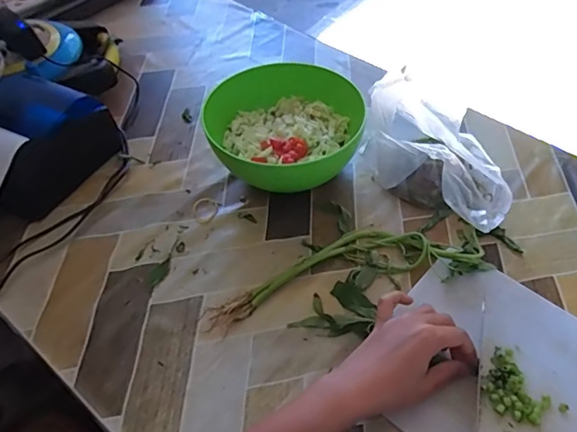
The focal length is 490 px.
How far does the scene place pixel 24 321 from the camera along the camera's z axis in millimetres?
514

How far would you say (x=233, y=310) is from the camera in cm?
50.0

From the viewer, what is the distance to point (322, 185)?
594 millimetres

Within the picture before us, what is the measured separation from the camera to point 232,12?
2.947ft

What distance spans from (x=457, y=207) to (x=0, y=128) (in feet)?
1.707

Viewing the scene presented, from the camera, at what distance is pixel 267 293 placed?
1.673ft

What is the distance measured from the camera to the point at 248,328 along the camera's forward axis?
49.1cm

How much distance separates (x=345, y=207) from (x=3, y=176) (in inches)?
15.03

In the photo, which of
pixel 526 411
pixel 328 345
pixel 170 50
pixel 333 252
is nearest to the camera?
pixel 526 411

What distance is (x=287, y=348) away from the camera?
1.557 ft

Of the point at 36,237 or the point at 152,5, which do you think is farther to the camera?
the point at 152,5

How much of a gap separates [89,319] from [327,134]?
332 mm

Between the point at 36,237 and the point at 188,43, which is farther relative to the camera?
the point at 188,43

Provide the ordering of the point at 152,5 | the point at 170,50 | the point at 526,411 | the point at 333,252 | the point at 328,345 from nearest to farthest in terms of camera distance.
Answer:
the point at 526,411
the point at 328,345
the point at 333,252
the point at 170,50
the point at 152,5

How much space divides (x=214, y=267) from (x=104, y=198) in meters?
0.177

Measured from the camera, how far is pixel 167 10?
0.916 metres

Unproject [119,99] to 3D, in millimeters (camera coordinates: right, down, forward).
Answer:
(-240, -168, 739)

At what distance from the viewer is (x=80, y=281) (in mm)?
545

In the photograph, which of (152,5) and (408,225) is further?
(152,5)

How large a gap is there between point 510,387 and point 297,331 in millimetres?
204

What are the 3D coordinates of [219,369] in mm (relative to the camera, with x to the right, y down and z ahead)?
(-64, 145, 468)

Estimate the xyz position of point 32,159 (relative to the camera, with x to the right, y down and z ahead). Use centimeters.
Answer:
(-28.3, -6.2, 57.8)

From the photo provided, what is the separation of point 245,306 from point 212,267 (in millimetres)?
67
